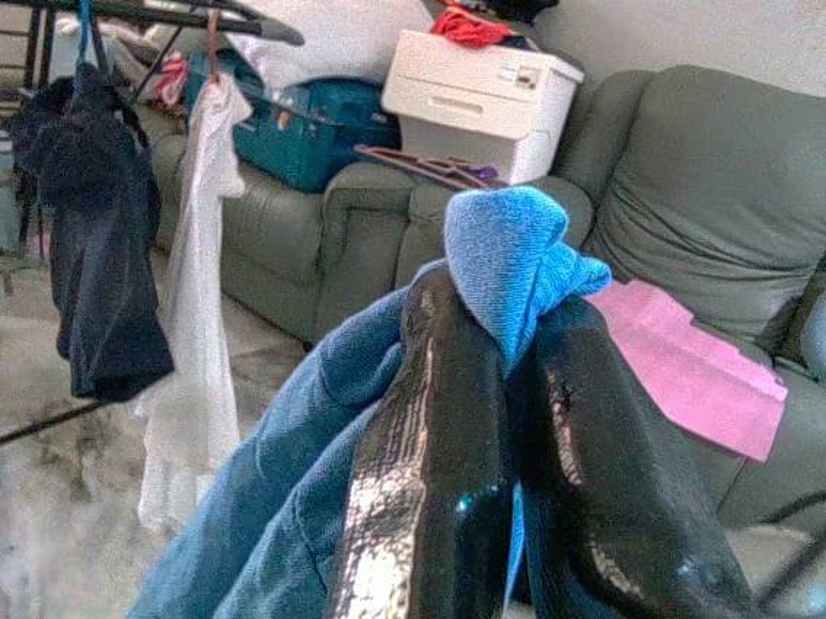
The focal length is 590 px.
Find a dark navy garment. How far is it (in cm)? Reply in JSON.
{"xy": [80, 142], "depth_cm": 62.1}
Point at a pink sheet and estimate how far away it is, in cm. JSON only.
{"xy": [708, 389], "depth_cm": 98.4}
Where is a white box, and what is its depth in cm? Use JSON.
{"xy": [488, 105], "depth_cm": 121.7}
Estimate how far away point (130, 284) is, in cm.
62.8
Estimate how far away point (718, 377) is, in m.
1.028
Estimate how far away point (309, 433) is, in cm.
12.0
